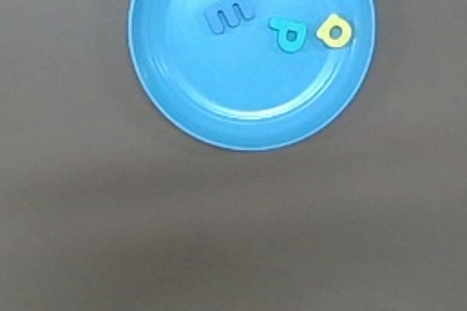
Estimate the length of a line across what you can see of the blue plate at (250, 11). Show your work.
Real size ≈ 19.7 cm
Opposite edges: (129, 27), (375, 27)
Size in pixels = 375 - 129 = 246 px
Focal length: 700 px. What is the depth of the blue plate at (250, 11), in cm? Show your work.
Distance from the camera = focal length · real size / size in pixels = 700 · 19.7 / 246 = 56.1 cm
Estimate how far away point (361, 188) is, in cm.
60.2
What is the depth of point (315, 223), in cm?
60.4
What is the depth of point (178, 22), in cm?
57.6
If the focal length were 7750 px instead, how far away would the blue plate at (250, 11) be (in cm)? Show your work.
Distance from the camera = focal length · real size / size in pixels = 7750 · 19.7 / 246 = 620.6 cm
